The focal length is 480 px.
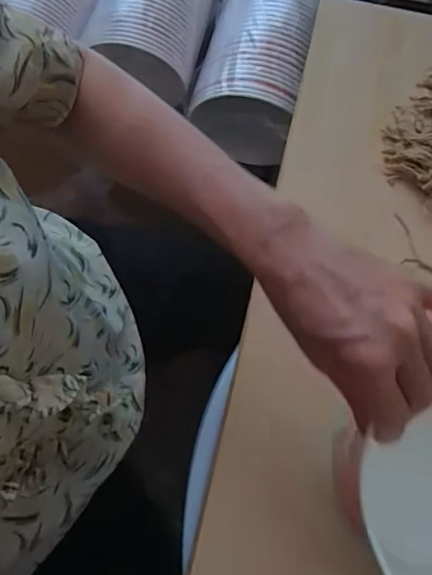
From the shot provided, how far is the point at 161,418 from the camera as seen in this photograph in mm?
682

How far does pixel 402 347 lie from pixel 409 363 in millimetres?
12

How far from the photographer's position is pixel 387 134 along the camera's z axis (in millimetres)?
530

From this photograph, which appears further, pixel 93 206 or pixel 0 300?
pixel 93 206

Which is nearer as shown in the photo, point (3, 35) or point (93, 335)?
point (3, 35)

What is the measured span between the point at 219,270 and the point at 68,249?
0.226 metres

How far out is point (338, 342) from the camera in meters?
0.294

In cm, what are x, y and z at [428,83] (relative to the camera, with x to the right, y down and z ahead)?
(24.1, -23.5, 54.0)

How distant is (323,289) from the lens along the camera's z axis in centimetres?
29.8

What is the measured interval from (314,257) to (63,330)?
0.557ft

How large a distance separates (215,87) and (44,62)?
0.331 metres

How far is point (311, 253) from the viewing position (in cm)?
30.9

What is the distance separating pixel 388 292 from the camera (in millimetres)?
299

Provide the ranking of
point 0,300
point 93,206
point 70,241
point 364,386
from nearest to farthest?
point 0,300 → point 364,386 → point 70,241 → point 93,206

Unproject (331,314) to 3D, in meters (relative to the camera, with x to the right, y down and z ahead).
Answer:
(0.064, 0.012, 0.296)

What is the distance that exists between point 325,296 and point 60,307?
0.165 m

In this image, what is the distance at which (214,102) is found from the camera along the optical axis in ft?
1.930

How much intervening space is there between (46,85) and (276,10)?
45.2 centimetres

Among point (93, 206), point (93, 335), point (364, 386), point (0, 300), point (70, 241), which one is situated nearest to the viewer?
point (0, 300)

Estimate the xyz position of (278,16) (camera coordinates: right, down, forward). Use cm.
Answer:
(8.7, -37.3, 60.9)

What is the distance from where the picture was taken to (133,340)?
0.535 meters

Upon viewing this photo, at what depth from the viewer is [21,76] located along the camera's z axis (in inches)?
10.33

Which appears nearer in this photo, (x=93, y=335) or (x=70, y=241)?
(x=93, y=335)
